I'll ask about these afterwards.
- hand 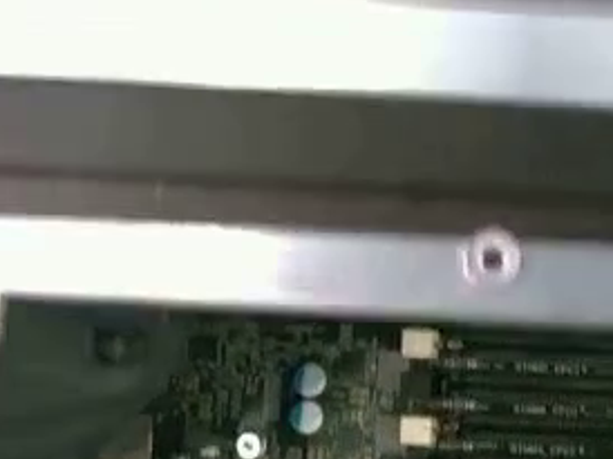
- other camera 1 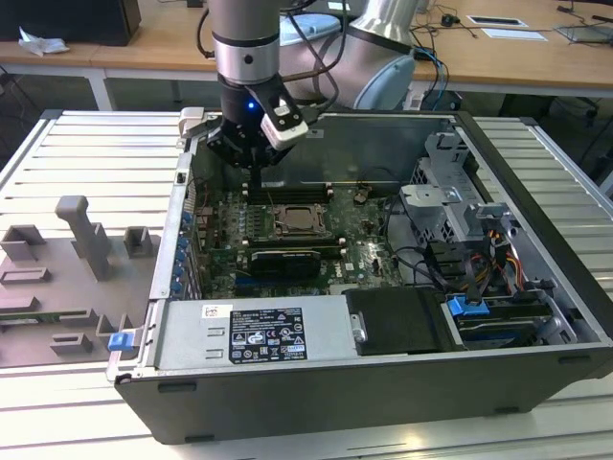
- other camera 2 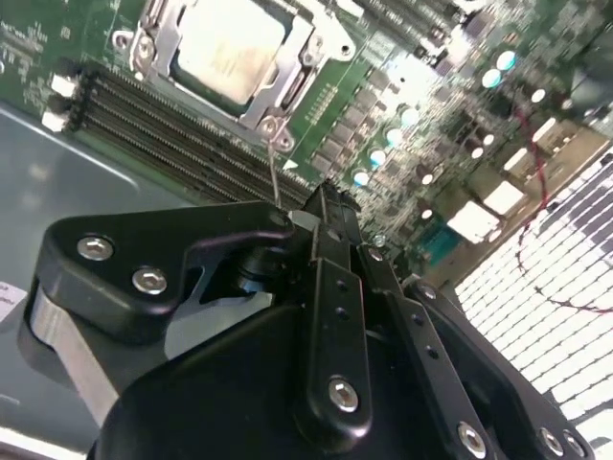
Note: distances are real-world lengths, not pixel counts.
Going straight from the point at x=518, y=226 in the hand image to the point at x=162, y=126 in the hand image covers 31 millimeters.
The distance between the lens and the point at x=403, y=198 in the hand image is 75 millimeters.
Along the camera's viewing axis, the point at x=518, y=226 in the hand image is 74 millimeters out.
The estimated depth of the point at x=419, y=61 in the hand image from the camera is 256 millimeters.
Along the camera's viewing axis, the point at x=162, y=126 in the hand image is 78 millimeters out.
